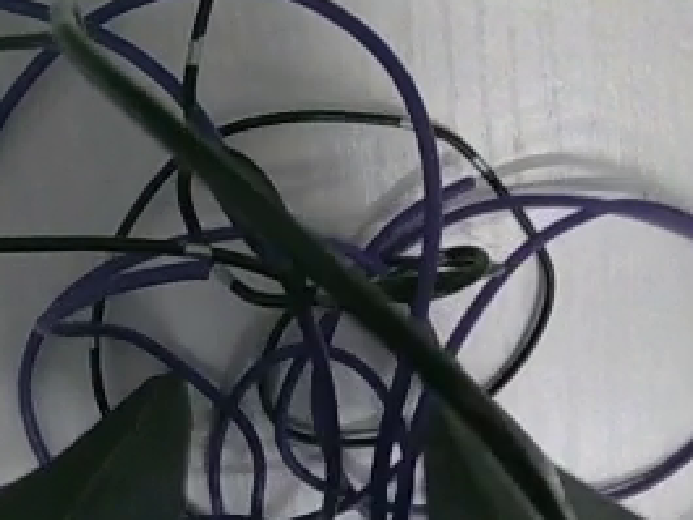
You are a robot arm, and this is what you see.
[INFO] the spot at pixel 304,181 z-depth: 141mm
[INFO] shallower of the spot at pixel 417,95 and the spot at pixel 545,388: the spot at pixel 417,95
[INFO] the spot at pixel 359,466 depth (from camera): 160mm
